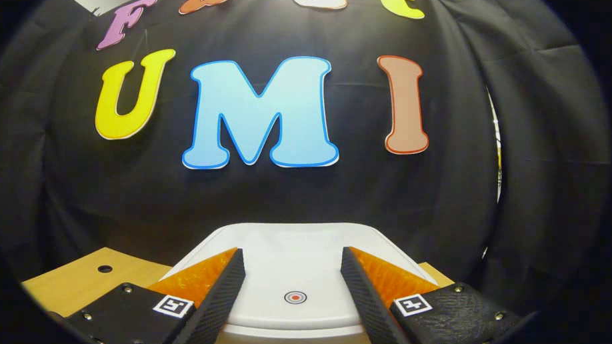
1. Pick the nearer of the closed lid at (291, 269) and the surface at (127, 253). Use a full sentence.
Between the closed lid at (291, 269) and the surface at (127, 253), the lens is nearest to the closed lid at (291, 269).
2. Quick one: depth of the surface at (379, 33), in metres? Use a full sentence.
Looking through the camera, the surface at (379, 33) is about 0.465m away.
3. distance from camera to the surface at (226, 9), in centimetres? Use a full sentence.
Measured from the camera, the surface at (226, 9) is 43.2cm away.
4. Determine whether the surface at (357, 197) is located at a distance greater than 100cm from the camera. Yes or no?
No
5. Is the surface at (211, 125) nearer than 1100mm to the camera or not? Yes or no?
Yes
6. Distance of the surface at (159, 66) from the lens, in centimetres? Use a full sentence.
Measured from the camera, the surface at (159, 66) is 41.2cm away.
